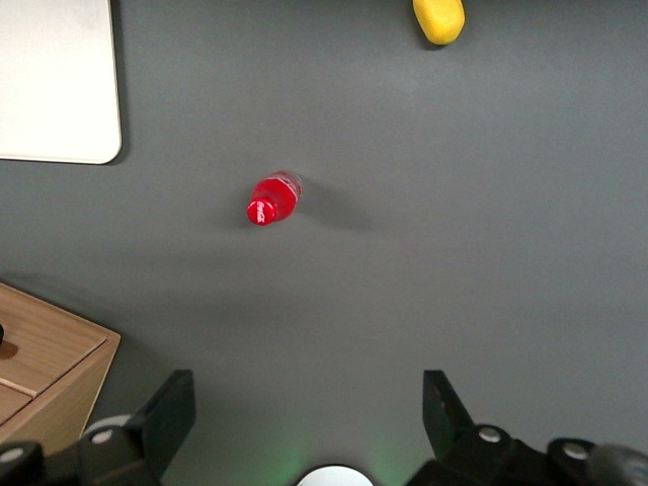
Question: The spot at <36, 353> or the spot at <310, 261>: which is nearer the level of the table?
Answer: the spot at <310, 261>

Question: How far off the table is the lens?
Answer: 22.2 inches

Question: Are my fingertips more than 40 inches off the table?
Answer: no

